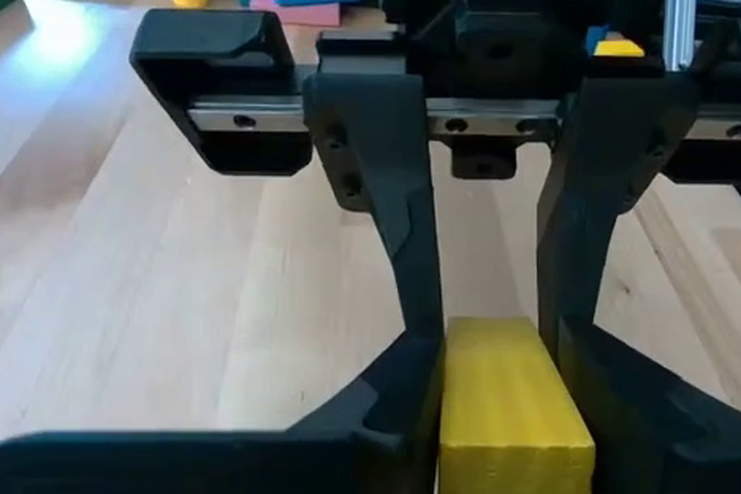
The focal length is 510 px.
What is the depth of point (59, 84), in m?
0.329
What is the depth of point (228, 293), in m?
0.240
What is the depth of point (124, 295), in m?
0.231
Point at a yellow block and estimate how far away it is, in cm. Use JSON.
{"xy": [515, 436], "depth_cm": 7.5}
